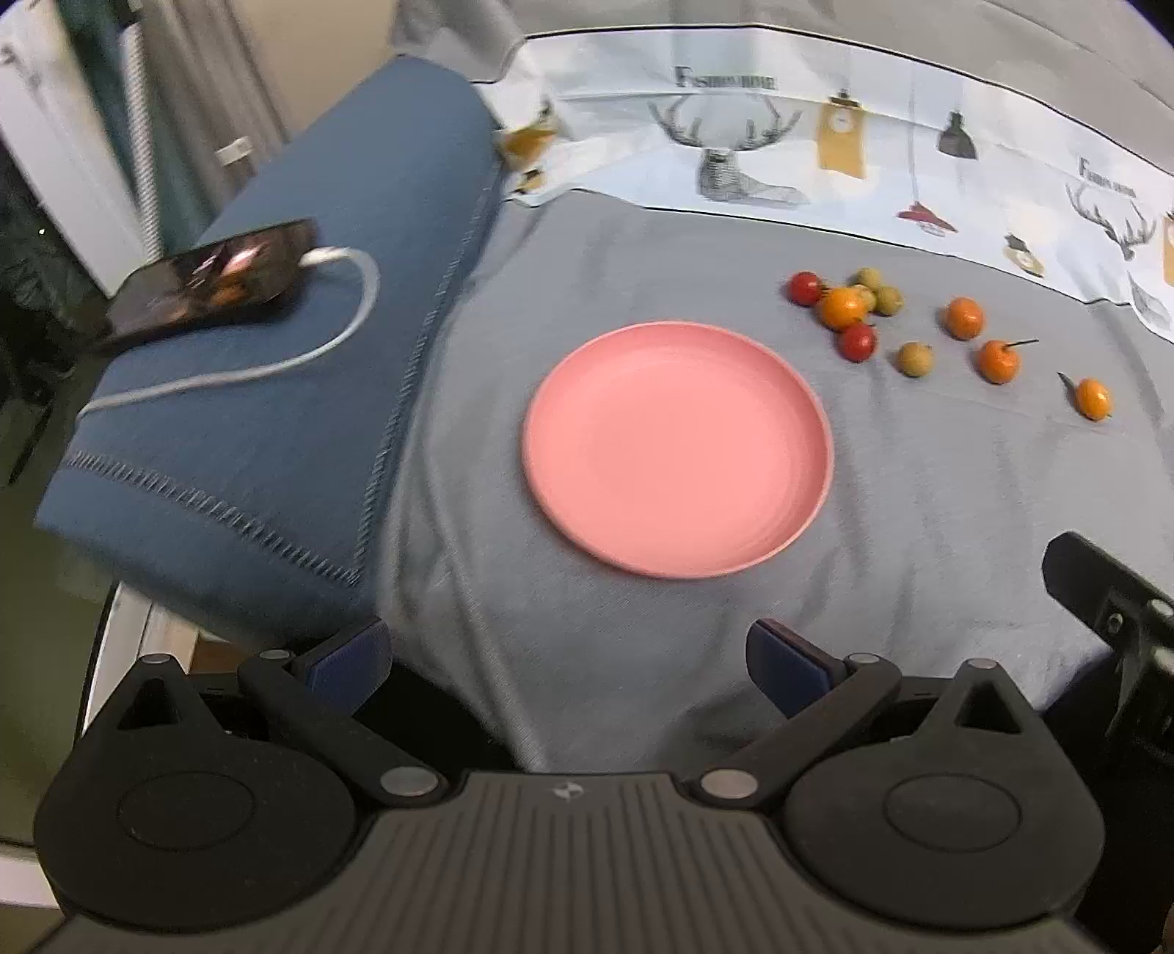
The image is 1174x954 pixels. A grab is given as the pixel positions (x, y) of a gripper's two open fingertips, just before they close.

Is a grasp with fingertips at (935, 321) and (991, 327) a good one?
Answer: Yes

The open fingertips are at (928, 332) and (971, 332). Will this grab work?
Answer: No

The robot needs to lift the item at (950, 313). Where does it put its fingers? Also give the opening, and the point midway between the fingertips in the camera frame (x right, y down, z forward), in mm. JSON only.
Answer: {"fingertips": [[937, 305], [988, 341]], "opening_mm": 59, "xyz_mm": [352, -153, 384]}

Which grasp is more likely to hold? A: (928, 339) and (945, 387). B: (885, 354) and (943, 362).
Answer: B

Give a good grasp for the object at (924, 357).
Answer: [[887, 349], [941, 370]]

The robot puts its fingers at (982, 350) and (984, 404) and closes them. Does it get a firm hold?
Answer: No

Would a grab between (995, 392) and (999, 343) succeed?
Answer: Yes

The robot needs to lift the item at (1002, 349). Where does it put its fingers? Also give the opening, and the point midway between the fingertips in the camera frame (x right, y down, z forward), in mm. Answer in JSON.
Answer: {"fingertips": [[971, 360], [1021, 371]], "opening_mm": 62, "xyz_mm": [367, -109, 358]}

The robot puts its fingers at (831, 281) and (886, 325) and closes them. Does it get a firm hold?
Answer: Yes

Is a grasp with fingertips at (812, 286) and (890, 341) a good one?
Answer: No

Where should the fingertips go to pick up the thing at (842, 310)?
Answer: [[826, 278], [886, 335]]

